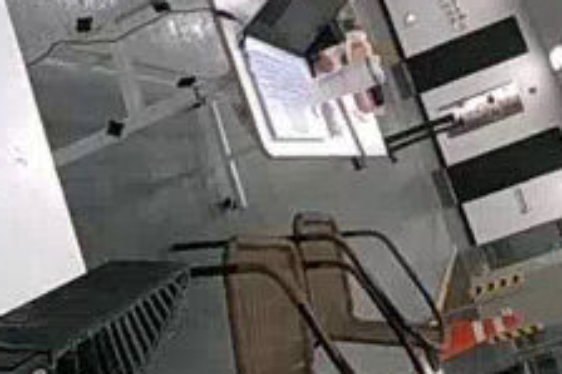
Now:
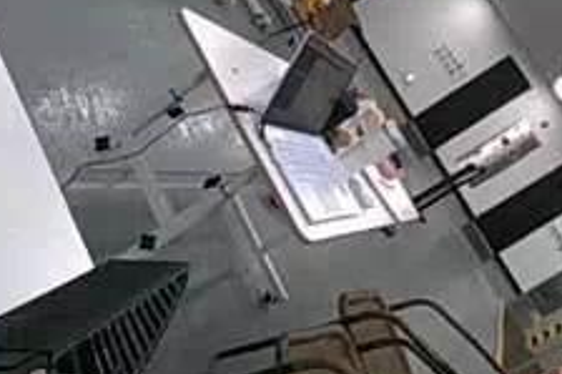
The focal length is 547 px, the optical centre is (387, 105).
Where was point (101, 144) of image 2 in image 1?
[83, 25]
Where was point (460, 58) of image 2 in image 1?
[464, 9]
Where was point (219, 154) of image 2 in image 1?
[197, 56]
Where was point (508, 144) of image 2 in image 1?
[492, 102]
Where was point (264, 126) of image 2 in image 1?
[246, 37]
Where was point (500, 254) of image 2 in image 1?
[463, 205]
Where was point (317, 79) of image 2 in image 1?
[307, 0]
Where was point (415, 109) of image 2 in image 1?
[409, 50]
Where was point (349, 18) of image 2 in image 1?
out of view
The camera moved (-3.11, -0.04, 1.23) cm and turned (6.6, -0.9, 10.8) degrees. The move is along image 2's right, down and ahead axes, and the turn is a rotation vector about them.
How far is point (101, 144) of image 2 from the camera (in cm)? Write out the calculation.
Same point in image 1: (83, 25)
Lens distortion: small
With the camera's turn undone = (83, 25) rotated by (-6.6, 0.9, -10.8) degrees = (92, 145)
Disparity in x = 92 - 101 = -9 px, too small to triangulate
Estimated depth: about 129.7 cm
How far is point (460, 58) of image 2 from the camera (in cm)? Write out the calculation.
Same point in image 1: (464, 9)
Lens distortion: small
With the camera's turn undone = (464, 9) rotated by (-6.6, 0.9, -10.8) degrees = (458, 59)
Disparity in x = 458 - 460 = -2 px, too small to triangulate
Estimated depth: about 870.9 cm
